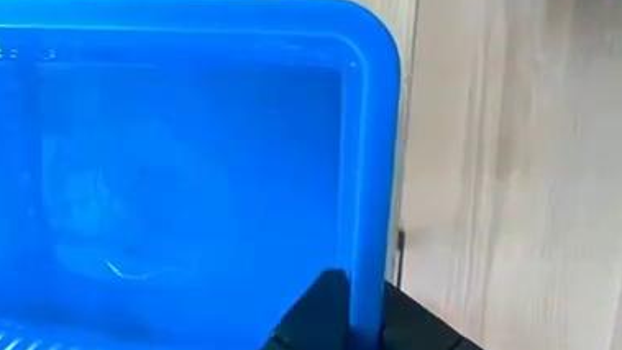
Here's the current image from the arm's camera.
### At what distance from the camera does point (x=486, y=271) appear, in mm? No need to be exact. Leave out the unit.
289

### Under 40 mm from the camera, point (x=407, y=326)?
no

### How far is it from point (x=486, y=271) over to point (x=468, y=56), in mm? No need to be exact. Leave out the unit.
115

### Tell me how far into the scene point (x=379, y=342) sits, measured from the camera. In mm, please. No need to be exact. Leave out the unit.
79

### Which one is more distant from the lens: point (x=297, y=317) or point (x=468, y=56)?
point (x=468, y=56)

### how far away is point (x=371, y=288) from the camera in this shot
In mm, please. No need to be exact. Leave out the unit.
83

### Let me check the distance from point (x=379, y=342) to point (x=378, y=304). In mm, please. No need to be exact. Leave out the unit.
6

### Quick one: depth of point (x=378, y=304), in mm? No need to be exact. Leave out the unit.
83

